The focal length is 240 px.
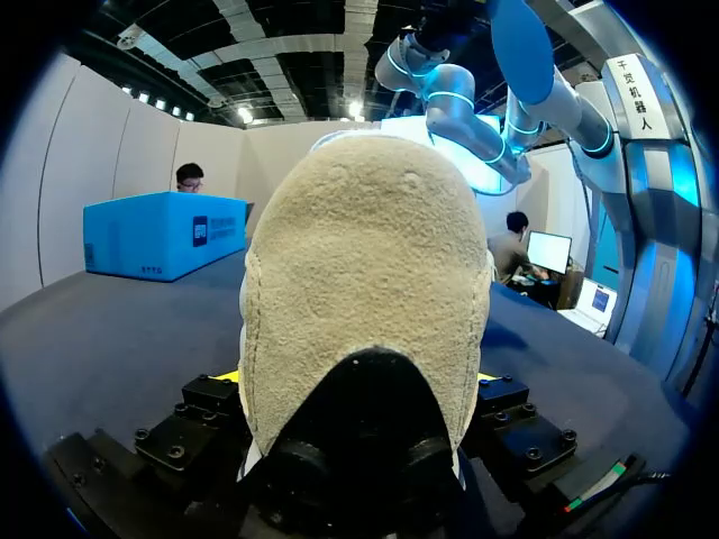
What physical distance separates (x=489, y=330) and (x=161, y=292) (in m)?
0.43

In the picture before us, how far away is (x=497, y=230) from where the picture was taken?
2.01 meters

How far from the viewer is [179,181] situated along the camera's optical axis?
122.7 centimetres

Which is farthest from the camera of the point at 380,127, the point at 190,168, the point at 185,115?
the point at 185,115

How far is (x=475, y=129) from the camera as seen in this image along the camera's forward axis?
37.7 centimetres

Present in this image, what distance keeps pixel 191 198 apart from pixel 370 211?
41.1 centimetres

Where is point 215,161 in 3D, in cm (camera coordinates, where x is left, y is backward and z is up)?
(154.7, -203.2, 124.2)

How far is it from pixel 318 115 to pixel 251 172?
3.70 metres

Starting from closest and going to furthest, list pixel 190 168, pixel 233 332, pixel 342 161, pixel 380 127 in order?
pixel 342 161 < pixel 233 332 < pixel 190 168 < pixel 380 127

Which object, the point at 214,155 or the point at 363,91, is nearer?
the point at 214,155

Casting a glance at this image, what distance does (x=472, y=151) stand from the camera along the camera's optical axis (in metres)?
0.44

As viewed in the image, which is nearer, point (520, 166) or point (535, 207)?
point (520, 166)

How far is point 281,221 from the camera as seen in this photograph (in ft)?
0.18

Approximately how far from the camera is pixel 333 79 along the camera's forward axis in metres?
3.63

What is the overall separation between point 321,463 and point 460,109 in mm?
515

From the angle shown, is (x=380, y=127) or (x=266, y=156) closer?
(x=380, y=127)

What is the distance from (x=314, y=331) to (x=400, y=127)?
2.17 meters

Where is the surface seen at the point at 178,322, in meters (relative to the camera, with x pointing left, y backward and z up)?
(0.179, -0.185, -0.048)

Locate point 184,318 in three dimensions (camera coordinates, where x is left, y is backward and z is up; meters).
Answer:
(0.179, -0.197, -0.045)

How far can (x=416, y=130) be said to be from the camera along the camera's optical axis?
5.461 ft

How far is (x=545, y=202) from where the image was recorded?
213.4 cm

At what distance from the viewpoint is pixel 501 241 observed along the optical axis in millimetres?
1726

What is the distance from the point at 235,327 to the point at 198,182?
165.3cm
